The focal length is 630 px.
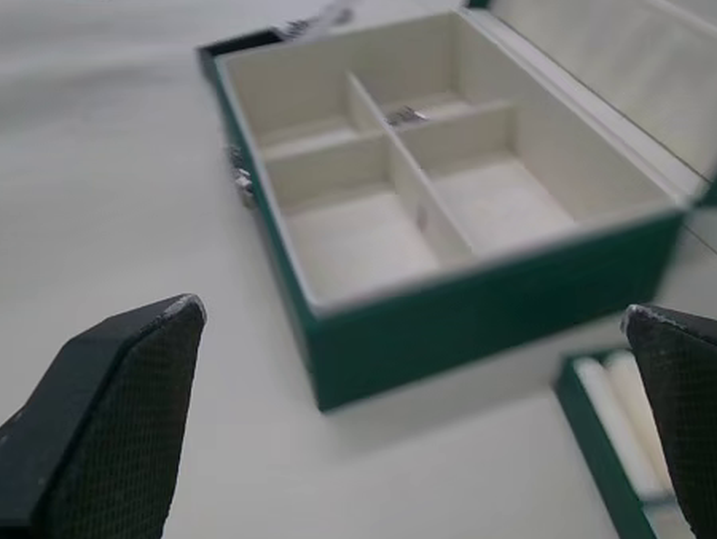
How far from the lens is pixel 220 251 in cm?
33.7

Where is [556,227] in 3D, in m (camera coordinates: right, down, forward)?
(0.103, -0.022, 0.324)

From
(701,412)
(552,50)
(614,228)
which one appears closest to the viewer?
(701,412)

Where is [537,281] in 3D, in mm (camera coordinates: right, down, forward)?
(72, 5, 251)

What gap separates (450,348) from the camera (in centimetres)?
26.1

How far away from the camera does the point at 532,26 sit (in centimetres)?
36.6

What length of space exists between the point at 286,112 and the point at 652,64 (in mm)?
214

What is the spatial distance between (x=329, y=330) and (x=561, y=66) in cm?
22.1

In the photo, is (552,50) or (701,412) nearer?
(701,412)

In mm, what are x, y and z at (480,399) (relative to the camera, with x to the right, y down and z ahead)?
(51, 55, 263)

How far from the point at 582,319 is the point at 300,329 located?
0.130m

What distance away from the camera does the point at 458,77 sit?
0.414m

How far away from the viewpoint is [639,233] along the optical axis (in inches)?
9.94

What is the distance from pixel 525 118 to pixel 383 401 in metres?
0.184

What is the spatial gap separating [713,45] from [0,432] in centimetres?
29.3

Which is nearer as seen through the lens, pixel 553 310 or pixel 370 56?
pixel 553 310

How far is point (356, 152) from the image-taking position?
34.4 centimetres

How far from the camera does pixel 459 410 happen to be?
0.853 feet

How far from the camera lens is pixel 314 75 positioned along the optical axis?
1.291ft

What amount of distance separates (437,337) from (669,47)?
0.565 ft

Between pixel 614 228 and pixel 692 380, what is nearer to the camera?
pixel 692 380

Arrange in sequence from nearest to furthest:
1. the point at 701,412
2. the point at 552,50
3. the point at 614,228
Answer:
the point at 701,412, the point at 614,228, the point at 552,50

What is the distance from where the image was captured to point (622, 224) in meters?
0.248
